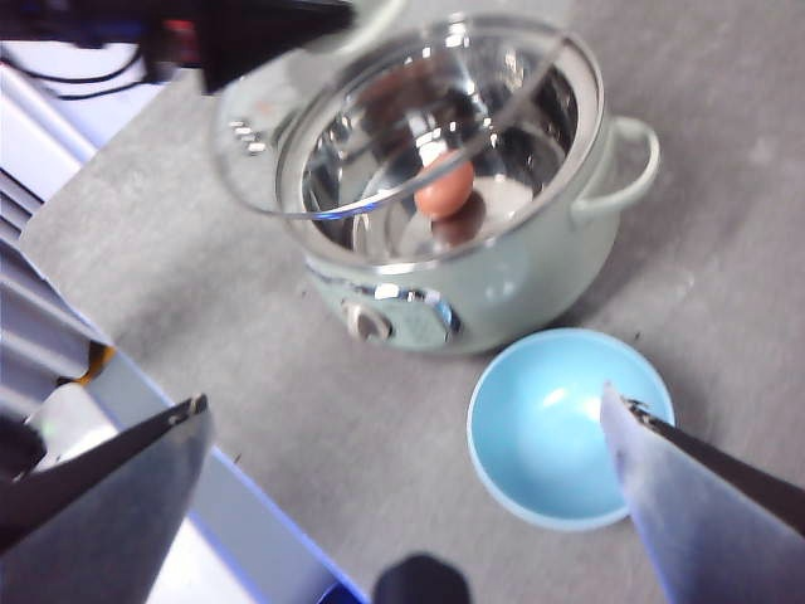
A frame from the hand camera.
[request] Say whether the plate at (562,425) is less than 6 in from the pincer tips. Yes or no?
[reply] no
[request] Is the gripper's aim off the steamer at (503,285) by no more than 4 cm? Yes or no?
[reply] no
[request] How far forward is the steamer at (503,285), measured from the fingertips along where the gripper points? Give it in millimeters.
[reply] Roughly 213 mm.
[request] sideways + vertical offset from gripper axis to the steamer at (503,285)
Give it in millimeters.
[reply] 57 mm to the right; 45 mm down.
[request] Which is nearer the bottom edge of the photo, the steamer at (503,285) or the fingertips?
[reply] The fingertips.
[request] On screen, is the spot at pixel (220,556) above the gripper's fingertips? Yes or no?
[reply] No.
